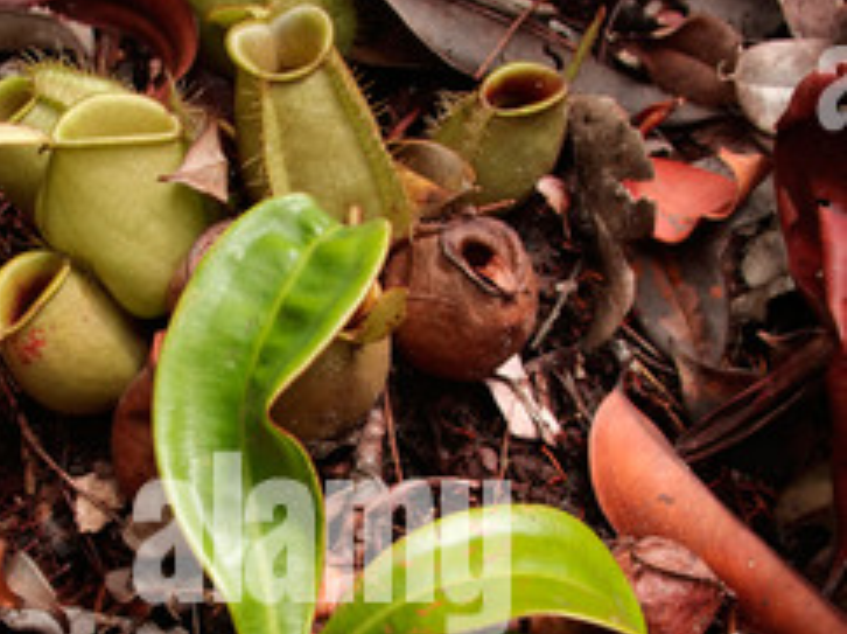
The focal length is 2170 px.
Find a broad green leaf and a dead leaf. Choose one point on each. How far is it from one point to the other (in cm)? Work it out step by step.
Broad green leaf: at (236, 429), depth ~ 42.3 cm
Dead leaf: at (610, 201), depth ~ 48.2 cm
Offset across the image ~ 9.8 cm
Depth offset = 48.2 - 42.3 = 5.9 cm
Distance = sqrt(offset across the image**2 + depth offset**2) = sqrt(9.8**2 + 5.9**2) = 11.4 cm
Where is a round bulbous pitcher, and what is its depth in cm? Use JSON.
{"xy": [309, 120], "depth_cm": 44.0}
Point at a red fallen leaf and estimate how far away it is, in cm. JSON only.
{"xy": [113, 8], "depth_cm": 47.1}
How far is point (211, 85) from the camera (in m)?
0.48
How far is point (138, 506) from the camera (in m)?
0.45
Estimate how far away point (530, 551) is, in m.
0.41
